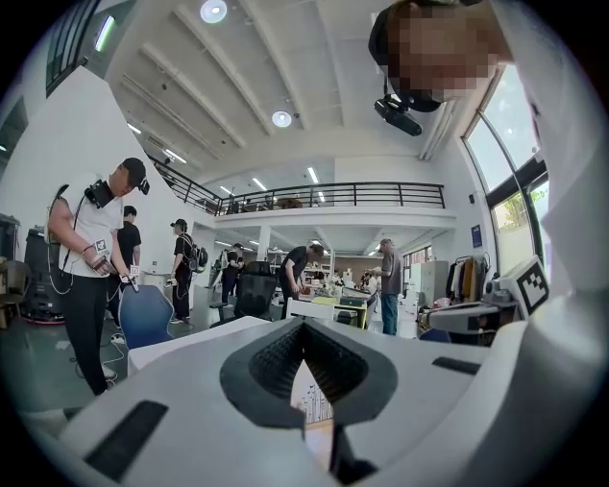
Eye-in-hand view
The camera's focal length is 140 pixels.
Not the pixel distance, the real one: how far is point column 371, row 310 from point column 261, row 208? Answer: Approximately 4.59 m
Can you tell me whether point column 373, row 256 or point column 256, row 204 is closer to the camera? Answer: Point column 256, row 204
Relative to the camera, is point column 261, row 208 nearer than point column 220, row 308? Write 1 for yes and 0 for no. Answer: 0
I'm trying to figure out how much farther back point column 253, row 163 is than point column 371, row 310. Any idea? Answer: Approximately 3.68 m
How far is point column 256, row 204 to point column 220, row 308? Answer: Approximately 4.27 m
